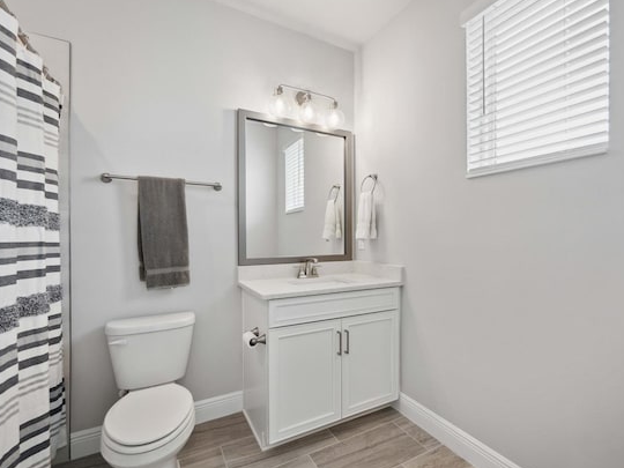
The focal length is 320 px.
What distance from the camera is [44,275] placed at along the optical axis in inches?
47.3

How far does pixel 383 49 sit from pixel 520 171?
1441mm

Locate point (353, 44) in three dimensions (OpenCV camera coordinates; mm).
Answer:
(331, -1513, 2482)

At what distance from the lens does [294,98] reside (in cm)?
231

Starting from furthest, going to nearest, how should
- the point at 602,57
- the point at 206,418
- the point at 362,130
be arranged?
the point at 362,130, the point at 206,418, the point at 602,57

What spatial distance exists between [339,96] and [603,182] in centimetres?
186

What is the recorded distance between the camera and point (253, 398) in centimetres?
190

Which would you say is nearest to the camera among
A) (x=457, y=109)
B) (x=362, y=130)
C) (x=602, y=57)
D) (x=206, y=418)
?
(x=602, y=57)

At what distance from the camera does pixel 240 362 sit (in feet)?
7.08

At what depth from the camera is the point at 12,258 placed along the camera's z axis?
95 cm

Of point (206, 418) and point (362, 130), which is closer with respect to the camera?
point (206, 418)

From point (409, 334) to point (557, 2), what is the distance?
183cm

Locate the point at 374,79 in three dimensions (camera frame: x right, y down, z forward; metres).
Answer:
(0.48, -1.17, 2.35)

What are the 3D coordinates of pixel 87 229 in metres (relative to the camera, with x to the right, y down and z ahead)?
(-1.22, -0.03, 1.77)

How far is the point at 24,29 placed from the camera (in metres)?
1.66

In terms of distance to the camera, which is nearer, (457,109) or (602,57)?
(602,57)

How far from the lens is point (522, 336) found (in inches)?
55.2

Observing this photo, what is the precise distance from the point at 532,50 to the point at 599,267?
0.97 m

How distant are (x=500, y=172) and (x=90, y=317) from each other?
7.42ft

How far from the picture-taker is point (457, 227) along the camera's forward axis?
1703 millimetres

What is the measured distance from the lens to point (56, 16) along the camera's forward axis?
171 centimetres

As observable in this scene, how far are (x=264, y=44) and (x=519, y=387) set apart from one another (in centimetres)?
254

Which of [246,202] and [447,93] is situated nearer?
[447,93]
